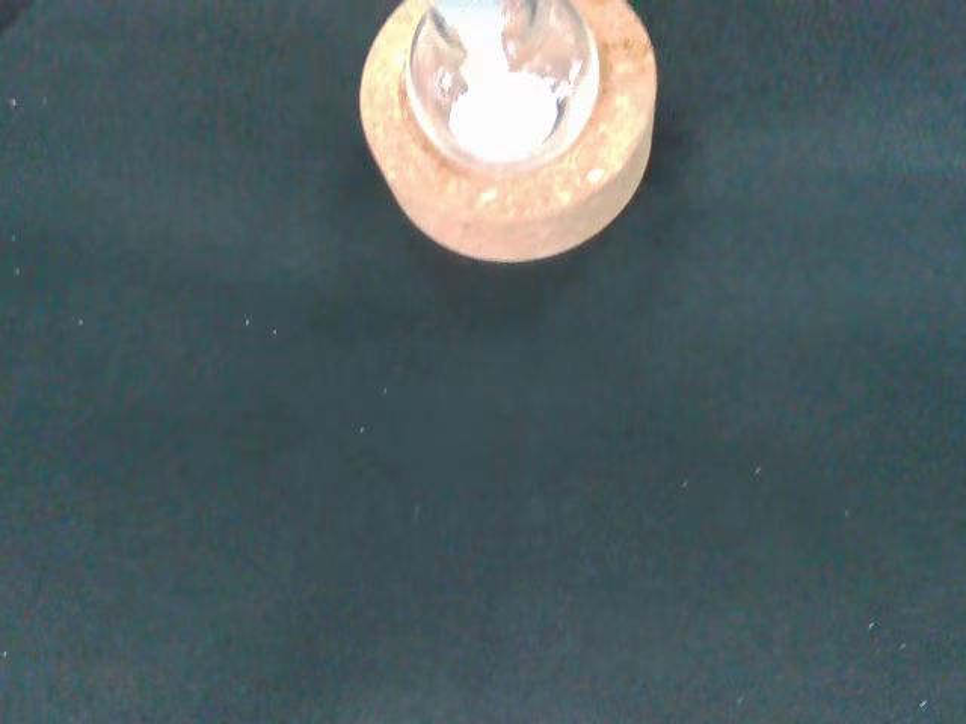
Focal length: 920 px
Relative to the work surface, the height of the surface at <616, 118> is 30 millimetres.
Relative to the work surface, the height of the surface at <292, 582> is 0 millimetres.
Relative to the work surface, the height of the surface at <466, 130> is 36 millimetres.
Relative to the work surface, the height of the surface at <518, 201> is 29 millimetres.
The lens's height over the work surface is 245 millimetres.
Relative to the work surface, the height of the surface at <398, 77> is 32 millimetres.
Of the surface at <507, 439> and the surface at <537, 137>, the surface at <507, 439> is lower.
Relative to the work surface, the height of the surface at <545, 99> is 38 millimetres.
